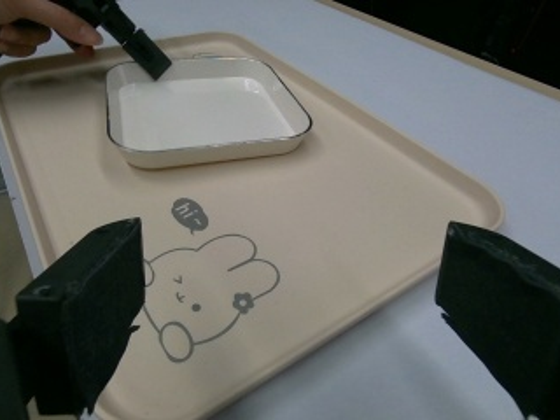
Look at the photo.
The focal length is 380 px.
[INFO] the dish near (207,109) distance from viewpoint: 33cm.
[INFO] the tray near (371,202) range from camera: 26cm.
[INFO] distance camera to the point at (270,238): 23cm.
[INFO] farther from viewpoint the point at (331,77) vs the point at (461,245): The point at (331,77).
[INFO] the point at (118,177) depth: 26cm.
